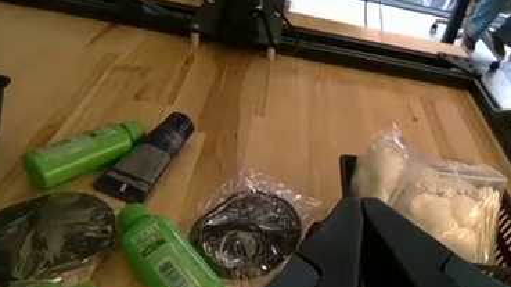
If you covered the half of the photo that does show the green tube at 79,154, which half would stay visible, left or right?
Right
Suppose the green bottle at 171,259 stays put and the green tube at 79,154 is blown away from it. Would the green tube at 79,154 drift to the right in the photo?
No
Where should a robot be, left or right of the green bottle at 171,259, to pull it away from the side edge of the picture it's nearest?
Right
